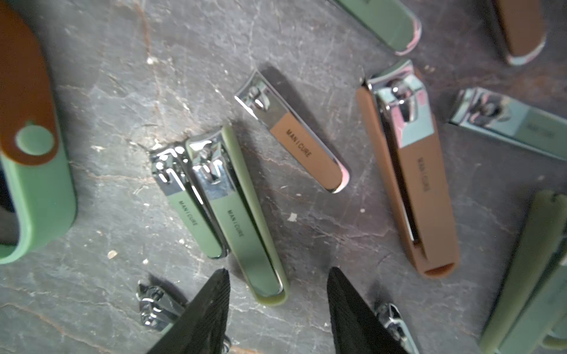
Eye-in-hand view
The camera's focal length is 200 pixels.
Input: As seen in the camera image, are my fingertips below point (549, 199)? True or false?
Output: true
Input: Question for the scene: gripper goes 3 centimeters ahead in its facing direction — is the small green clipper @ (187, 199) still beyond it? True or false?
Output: false
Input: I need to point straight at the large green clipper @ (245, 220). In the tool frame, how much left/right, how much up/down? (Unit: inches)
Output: 0.6 inches left, 1.1 inches up
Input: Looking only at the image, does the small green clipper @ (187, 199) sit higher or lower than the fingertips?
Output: higher
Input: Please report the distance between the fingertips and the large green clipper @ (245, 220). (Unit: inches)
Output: 1.3 inches
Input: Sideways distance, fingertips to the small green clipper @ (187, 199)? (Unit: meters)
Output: 0.043 meters left
